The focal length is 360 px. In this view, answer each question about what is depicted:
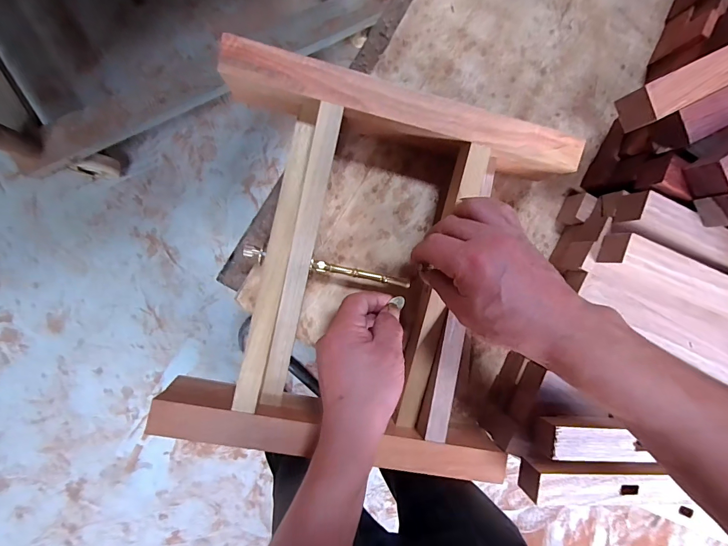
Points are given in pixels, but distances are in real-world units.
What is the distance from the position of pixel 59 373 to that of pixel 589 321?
1.242 metres

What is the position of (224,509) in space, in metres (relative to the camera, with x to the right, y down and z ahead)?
(-0.406, 0.691, 1.045)

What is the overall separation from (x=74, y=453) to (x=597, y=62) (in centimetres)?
143.3

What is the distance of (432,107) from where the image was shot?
313mm

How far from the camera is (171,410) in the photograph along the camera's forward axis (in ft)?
1.000

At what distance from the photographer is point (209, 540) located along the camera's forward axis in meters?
1.058

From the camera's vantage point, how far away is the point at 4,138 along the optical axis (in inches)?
27.01

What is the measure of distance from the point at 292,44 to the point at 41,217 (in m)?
0.811

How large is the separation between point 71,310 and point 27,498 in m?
0.516

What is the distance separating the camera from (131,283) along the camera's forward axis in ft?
3.284

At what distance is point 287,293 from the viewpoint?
1.076ft

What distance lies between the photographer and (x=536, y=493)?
12.84 inches

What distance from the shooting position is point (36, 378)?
972 millimetres

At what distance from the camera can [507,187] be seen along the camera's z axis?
0.397m

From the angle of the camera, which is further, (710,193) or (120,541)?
(120,541)

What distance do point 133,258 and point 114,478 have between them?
62.3 cm

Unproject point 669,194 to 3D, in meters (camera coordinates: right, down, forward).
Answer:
(0.286, -0.074, 0.336)

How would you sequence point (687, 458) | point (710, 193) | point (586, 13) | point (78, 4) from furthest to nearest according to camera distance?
point (78, 4), point (586, 13), point (710, 193), point (687, 458)

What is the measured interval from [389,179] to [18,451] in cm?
127.5

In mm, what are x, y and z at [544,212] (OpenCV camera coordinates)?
(206, -70, 408)

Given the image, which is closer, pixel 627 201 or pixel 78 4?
pixel 627 201

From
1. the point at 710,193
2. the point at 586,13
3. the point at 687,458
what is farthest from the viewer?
the point at 586,13

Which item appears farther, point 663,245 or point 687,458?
point 663,245
